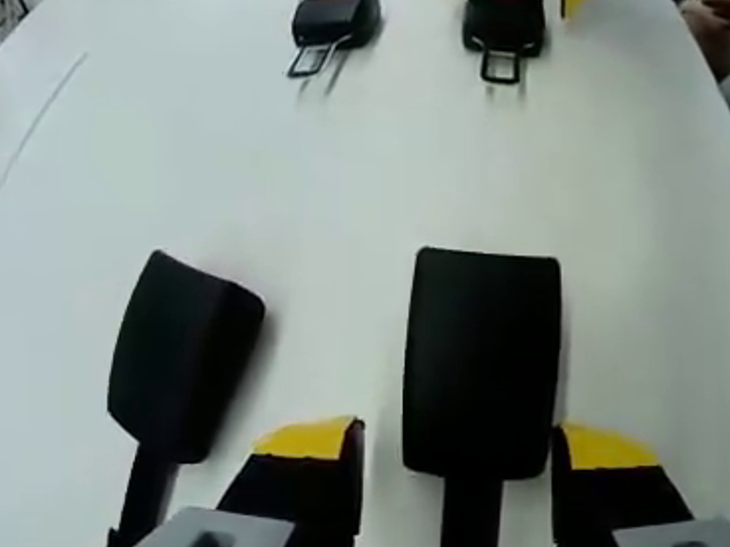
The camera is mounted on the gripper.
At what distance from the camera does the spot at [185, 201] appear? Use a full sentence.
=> The spot at [185, 201] has a depth from the camera of 8.6 inches.
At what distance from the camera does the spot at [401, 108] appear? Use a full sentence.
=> The spot at [401, 108] has a depth from the camera of 8.5 inches.
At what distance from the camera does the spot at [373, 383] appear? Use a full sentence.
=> The spot at [373, 383] has a depth from the camera of 6.4 inches.
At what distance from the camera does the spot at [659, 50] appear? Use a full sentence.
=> The spot at [659, 50] has a depth from the camera of 8.1 inches.
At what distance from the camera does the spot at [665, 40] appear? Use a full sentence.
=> The spot at [665, 40] has a depth from the camera of 8.2 inches.
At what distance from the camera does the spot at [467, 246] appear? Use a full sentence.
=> The spot at [467, 246] has a depth from the camera of 6.9 inches.
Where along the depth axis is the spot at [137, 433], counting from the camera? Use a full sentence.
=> In this image, the depth of the spot at [137, 433] is roughly 5.8 inches.
